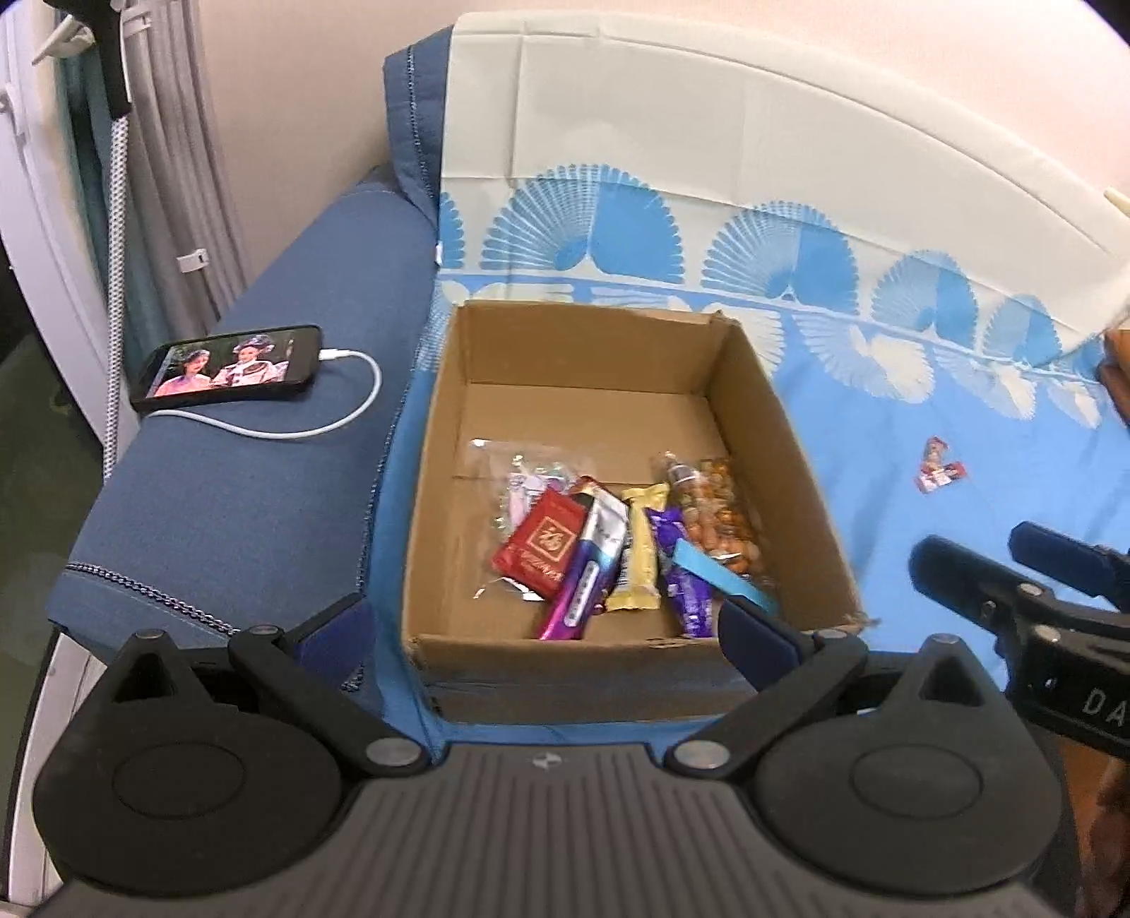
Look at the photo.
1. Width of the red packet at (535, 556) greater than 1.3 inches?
Yes.
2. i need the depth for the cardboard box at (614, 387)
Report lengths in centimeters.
56.3 centimeters.
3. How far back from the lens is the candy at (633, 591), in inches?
15.2 inches.
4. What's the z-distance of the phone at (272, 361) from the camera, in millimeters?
352 millimeters.
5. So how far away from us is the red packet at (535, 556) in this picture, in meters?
0.393 meters.
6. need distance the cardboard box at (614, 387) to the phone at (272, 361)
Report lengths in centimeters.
35.0 centimeters.
